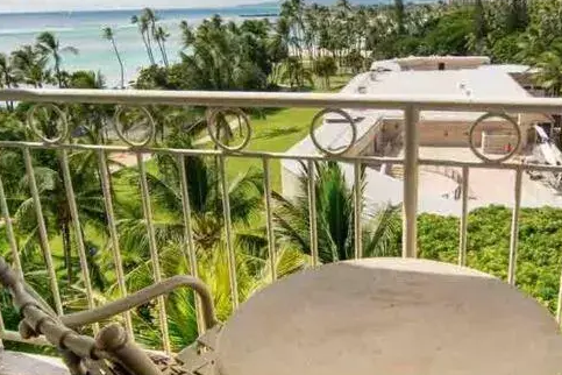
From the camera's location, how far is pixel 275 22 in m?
48.4

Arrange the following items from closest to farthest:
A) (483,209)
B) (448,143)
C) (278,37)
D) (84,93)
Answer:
1. (84,93)
2. (483,209)
3. (448,143)
4. (278,37)

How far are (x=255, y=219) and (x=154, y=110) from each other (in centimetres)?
1514

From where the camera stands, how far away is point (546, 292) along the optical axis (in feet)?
44.7

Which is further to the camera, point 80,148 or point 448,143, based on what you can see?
point 448,143

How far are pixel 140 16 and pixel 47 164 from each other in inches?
1492

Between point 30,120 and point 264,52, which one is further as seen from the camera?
point 264,52

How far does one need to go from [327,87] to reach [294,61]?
3757mm

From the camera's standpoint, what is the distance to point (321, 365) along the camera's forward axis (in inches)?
42.0

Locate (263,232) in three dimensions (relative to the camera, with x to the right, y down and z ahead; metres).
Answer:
(-0.36, 1.15, 14.92)

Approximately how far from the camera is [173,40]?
174 feet

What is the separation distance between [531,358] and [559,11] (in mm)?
49943

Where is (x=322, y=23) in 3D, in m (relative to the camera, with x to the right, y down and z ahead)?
(4.06, -14.87, 52.40)

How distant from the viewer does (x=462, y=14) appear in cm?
5245

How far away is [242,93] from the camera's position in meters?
1.75

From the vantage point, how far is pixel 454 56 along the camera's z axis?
151ft

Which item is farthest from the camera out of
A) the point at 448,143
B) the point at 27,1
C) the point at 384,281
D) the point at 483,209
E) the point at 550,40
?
the point at 27,1

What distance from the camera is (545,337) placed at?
42.3 inches

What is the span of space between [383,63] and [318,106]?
4491cm

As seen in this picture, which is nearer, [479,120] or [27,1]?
[479,120]

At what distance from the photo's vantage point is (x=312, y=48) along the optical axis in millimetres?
52444

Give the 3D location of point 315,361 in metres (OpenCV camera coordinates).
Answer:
(0.07, 0.33, 1.08)

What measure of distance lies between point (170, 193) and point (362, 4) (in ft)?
164
